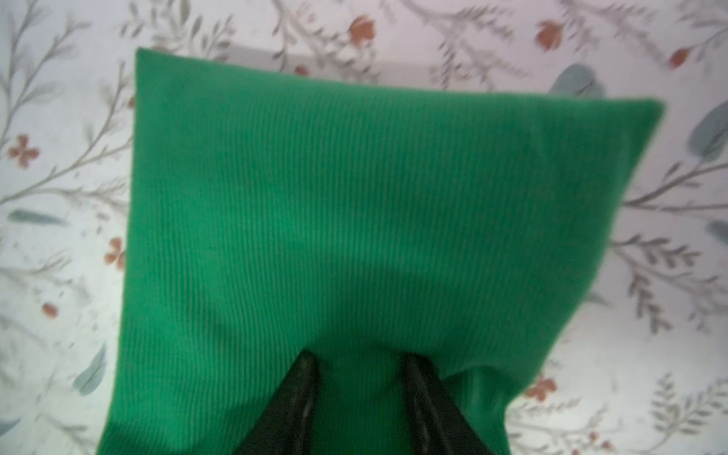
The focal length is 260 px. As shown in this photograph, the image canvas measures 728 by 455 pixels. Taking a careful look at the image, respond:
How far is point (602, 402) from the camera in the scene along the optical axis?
0.355 feet

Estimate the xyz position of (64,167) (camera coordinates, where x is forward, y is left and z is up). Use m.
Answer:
(0.116, 0.136, 0.023)

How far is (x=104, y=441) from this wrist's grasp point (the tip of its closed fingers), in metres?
0.099

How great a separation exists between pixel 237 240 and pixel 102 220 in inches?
3.27

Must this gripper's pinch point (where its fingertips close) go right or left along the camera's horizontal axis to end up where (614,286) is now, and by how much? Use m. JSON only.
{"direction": "right", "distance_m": 0.107}

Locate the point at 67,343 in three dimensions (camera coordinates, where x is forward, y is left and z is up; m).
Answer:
(0.118, 0.137, -0.053)

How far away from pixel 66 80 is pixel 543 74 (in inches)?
8.29

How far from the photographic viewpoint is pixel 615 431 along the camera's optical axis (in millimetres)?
108

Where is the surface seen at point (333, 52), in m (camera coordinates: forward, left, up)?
(0.110, 0.012, 0.069)

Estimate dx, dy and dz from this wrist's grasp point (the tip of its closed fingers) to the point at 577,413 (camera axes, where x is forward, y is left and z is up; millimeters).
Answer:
(14, -93, -27)

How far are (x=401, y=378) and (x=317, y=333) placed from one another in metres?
0.033

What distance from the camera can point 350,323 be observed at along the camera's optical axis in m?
0.086

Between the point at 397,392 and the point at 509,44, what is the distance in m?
0.136

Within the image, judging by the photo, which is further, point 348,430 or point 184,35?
point 184,35

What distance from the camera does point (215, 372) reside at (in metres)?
0.089

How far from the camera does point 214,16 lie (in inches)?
4.40

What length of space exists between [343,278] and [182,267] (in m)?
0.058

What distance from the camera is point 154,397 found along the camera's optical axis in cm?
9.3

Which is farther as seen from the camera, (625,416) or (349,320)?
(625,416)

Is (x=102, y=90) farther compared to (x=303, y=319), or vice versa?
(x=102, y=90)

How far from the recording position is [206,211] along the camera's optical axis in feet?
0.284

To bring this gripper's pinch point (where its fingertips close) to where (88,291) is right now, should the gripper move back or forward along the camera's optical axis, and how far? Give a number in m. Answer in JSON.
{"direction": "forward", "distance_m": 0.023}

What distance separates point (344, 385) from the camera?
0.088 m

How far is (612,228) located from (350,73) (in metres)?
0.126

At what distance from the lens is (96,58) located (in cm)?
11.4
